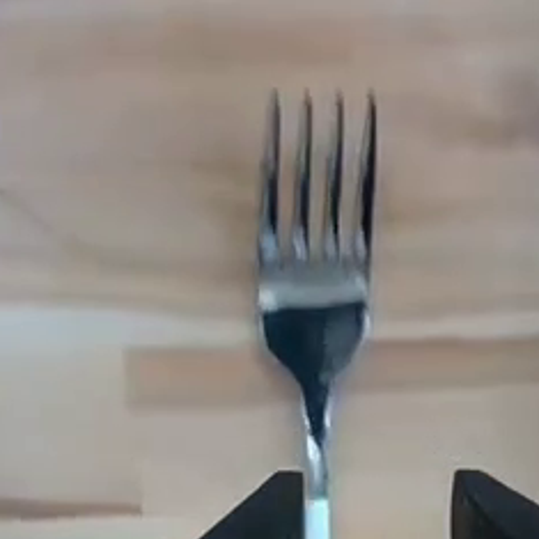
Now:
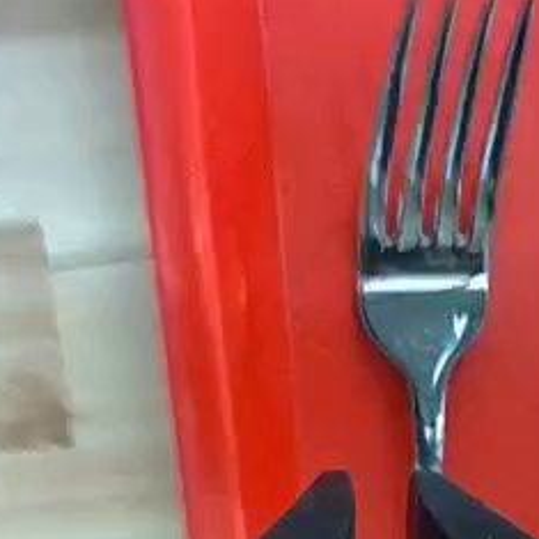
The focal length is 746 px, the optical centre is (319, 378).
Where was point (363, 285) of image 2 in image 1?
moved
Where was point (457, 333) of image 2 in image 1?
moved
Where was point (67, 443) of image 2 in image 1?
out of view
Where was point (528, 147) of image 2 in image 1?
out of view
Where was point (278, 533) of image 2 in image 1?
on the gripper
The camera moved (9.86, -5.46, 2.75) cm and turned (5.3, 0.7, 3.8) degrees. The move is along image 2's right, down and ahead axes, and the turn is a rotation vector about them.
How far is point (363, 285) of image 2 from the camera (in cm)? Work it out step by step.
Match in image 1: it moved, so can't triangulate
Estimated depth ≈ 14.2 cm
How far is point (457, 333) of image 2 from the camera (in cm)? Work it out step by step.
Match in image 1: it moved, so can't triangulate
Estimated depth ≈ 14.4 cm
